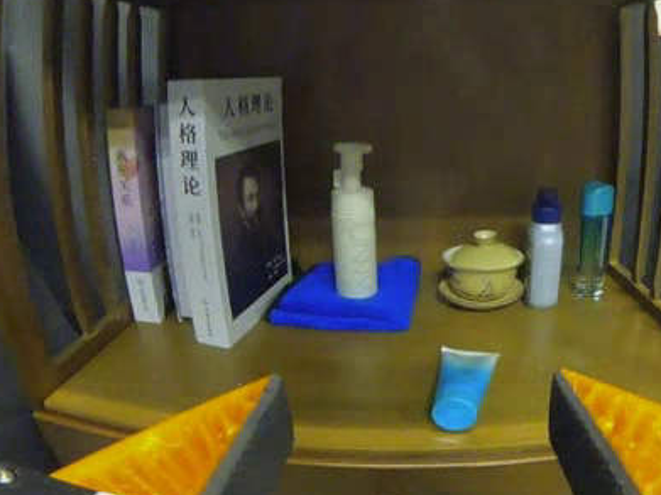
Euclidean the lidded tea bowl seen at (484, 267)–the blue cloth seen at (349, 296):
0.138m
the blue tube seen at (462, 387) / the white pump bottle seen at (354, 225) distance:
0.230m
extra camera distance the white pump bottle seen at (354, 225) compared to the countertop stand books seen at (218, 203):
0.089m
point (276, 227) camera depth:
0.578m
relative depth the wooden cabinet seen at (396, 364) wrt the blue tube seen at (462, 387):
0.077m
